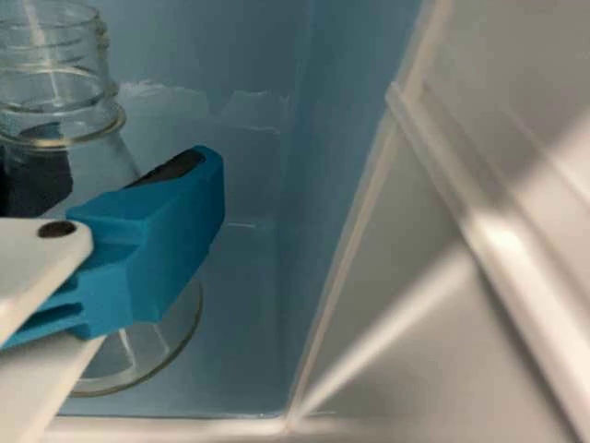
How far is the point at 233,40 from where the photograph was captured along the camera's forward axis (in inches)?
7.60

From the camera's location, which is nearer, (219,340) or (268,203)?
(219,340)

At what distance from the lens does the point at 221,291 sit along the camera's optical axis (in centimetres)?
22.2

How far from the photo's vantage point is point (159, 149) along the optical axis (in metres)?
0.228

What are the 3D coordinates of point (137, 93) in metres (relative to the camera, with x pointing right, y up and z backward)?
(-0.079, 0.066, -0.208)

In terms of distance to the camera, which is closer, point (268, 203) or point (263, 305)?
point (263, 305)

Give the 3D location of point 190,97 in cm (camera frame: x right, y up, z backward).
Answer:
(-5.3, 6.5, -21.1)

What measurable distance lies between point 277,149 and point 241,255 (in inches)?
2.64

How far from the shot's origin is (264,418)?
17.6 cm

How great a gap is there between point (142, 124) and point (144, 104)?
1.1 cm

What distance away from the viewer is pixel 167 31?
7.46 inches

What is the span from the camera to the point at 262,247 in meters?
0.248

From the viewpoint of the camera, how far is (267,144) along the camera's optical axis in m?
0.228

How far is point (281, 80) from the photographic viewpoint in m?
0.205

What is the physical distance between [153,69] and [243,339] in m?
0.142

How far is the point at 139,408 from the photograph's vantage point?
0.172 metres

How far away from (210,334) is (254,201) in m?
0.088

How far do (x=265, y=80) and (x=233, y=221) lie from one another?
0.307 ft

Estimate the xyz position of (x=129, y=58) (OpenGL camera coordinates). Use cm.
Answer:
(-7.8, 7.9, -19.6)
